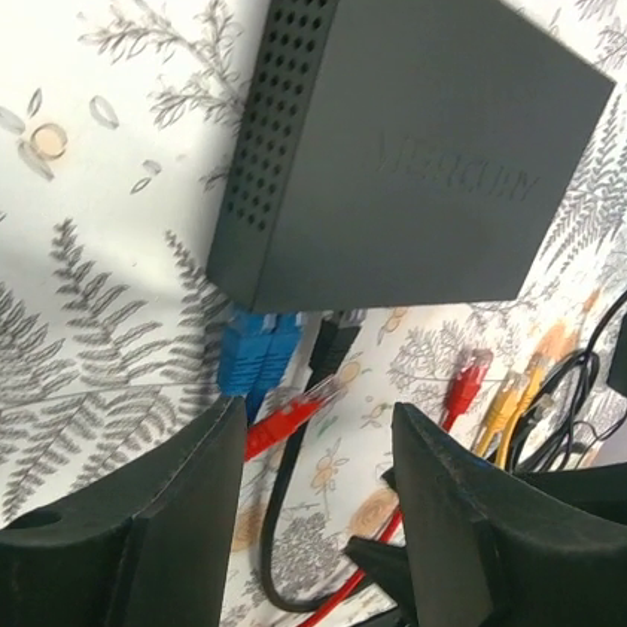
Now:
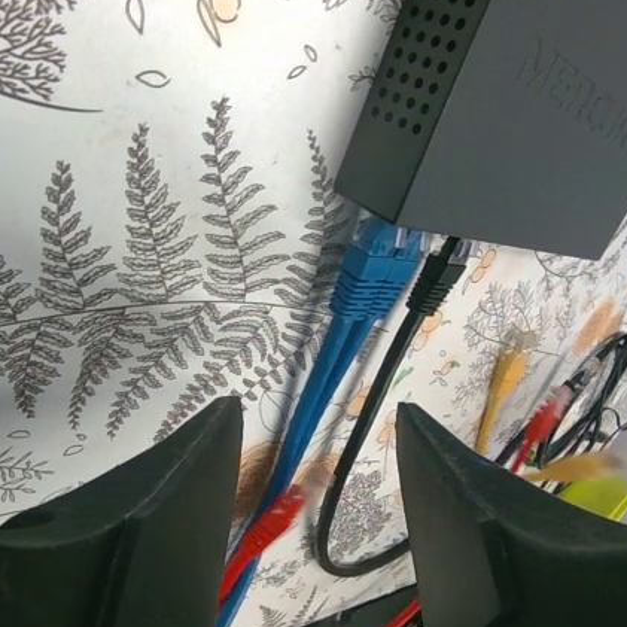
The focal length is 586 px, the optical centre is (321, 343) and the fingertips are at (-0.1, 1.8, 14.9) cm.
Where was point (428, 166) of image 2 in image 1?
[274, 259]
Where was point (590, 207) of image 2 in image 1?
[488, 257]
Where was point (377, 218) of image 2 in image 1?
[241, 305]
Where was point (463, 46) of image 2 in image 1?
[291, 151]
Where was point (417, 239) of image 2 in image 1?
[293, 315]
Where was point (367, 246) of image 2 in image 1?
[240, 328]
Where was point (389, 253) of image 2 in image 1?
[265, 331]
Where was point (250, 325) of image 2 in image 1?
[141, 405]
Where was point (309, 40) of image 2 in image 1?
[148, 156]
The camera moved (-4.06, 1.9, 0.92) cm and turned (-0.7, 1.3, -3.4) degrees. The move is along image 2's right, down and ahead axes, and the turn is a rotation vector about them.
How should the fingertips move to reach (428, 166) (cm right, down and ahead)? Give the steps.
In image 1: (274, 259)
Lens distortion: small
Corrected for the turn = (274, 259) rotated by (0.7, -1.3, 3.4) degrees = (266, 248)
Parallax in x = 266 - 428 = -162 px
Pixels from centre = 266 - 321 = -55 px
Depth = (focal length × move right - pixels from centre × move ahead) / parallax = (586 × (-4.06) - (-55) × 0.92) / (-162) = (-2379.16 - (-50.6)) / (-162) = -2328.56 / (-162) = 14.4 cm
Right of the camera = (x - centre x) × depth / focal length = (428 - 321) × 14.4 / 586 = 2.6 cm
Down from the camera = (y - centre y) × depth / focal length = (166 - 343) × 14.4 / 586 = -4.3 cm
Offset = (right, down, depth) - fingertips = (2.6, -4.3, 14.4) - (-0.1, 1.8, 14.9) = (2.7, -6.1, -0.5) cm
Would the fingertips close on that exact spot? no
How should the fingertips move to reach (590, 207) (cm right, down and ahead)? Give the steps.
In image 1: (488, 257)
Lens distortion: small
Corrected for the turn = (488, 257) rotated by (0.7, -1.3, 3.4) degrees = (479, 260)
Parallax in x = 479 - 590 = -111 px
Pixels from centre = 479 - 321 = 158 px
Depth = (focal length × move right - pixels from centre × move ahead) / parallax = (586 × (-4.06) - 158 × 0.92) / (-111) = (-2379.16 - 145.36) / (-111) = -2524.52 / (-111) = 22.7 cm
Right of the camera = (x - centre x) × depth / focal length = (590 - 321) × 22.7 / 586 = 10.4 cm
Down from the camera = (y - centre y) × depth / focal length = (207 - 343) × 22.7 / 586 = -5.3 cm
Offset = (right, down, depth) - fingertips = (10.4, -5.3, 22.7) - (-0.1, 1.8, 14.9) = (10.5, -7.1, 7.8) cm
Would the fingertips close on that exact spot? no
